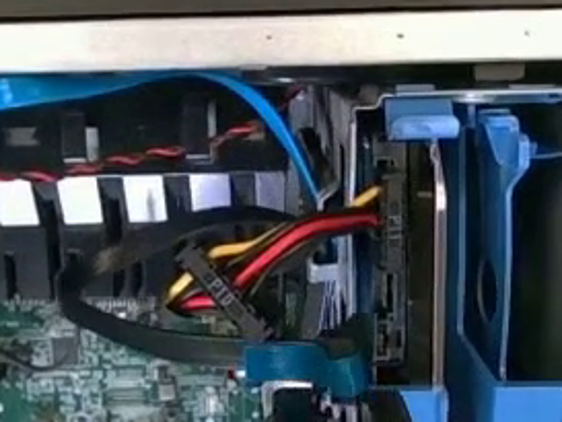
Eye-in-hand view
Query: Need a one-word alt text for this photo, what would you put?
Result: Electronics
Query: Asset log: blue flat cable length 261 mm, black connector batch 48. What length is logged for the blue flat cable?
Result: 261 mm
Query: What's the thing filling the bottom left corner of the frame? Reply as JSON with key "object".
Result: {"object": "green circuit board"}
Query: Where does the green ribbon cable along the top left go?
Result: It's blue, not green; it bends down toward the middle.
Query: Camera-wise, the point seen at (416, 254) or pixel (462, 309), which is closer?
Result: point seen at (416, 254)
